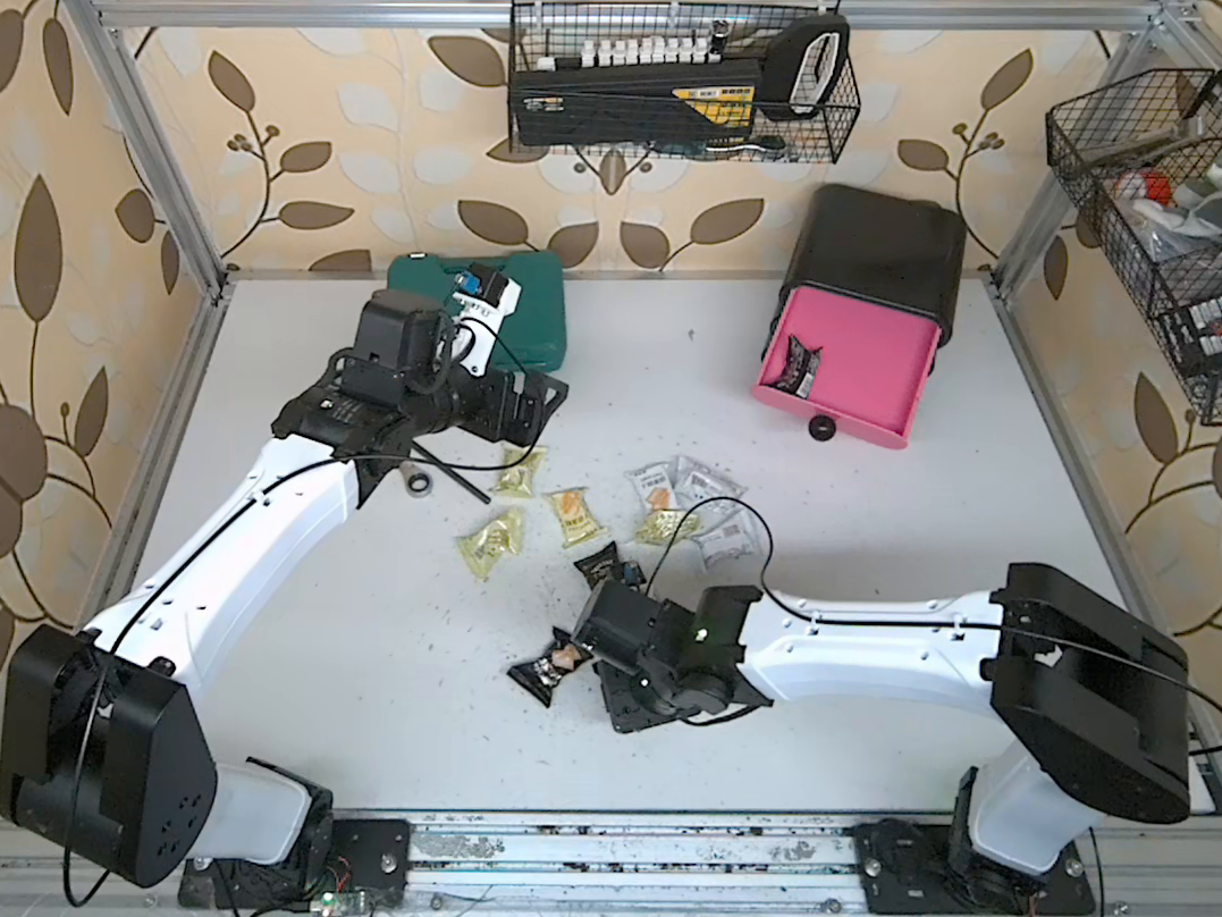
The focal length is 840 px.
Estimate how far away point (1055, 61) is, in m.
1.000
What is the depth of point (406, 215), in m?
1.188
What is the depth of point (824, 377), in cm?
96.5
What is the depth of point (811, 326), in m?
0.986
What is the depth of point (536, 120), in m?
0.860
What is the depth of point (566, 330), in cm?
115.3
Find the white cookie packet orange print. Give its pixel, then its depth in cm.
(655, 482), 99.3 cm
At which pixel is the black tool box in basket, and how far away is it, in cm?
(612, 92), 83.4 cm
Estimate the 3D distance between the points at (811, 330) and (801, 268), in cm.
8.0
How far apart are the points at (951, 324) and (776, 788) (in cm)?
53.7
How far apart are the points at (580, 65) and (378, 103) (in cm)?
31.6
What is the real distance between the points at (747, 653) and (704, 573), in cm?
34.7
